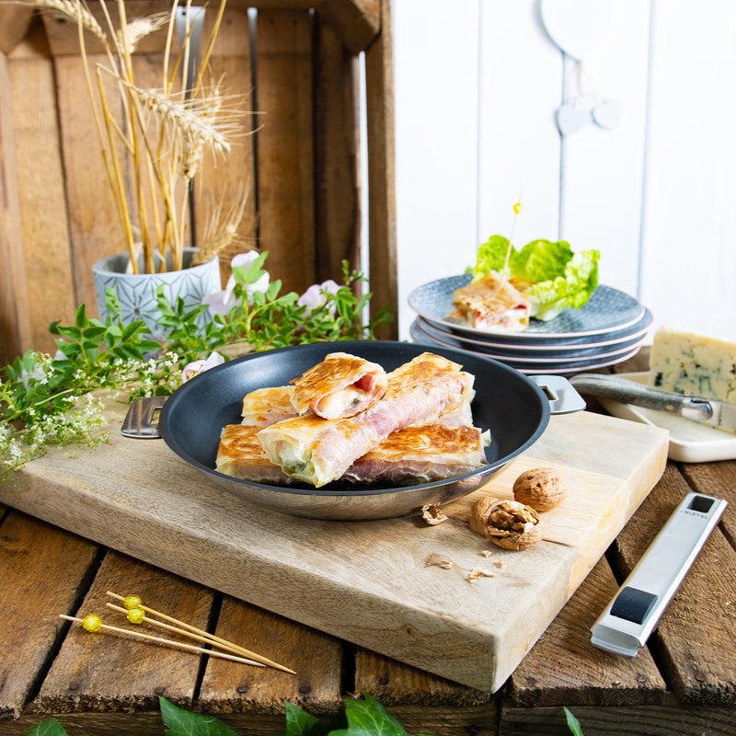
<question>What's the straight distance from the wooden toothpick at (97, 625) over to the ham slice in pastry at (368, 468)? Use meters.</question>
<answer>0.177 m or so.</answer>
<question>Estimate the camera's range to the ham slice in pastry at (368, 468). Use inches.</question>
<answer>Maybe 27.9 in.</answer>
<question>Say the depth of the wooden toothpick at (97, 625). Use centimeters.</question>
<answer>Depth: 68.5 cm.</answer>
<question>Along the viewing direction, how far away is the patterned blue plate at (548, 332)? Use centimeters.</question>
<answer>97.9 cm from the camera.</answer>
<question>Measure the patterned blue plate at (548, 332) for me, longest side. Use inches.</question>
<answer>Roughly 7.7 in at its longest.</answer>
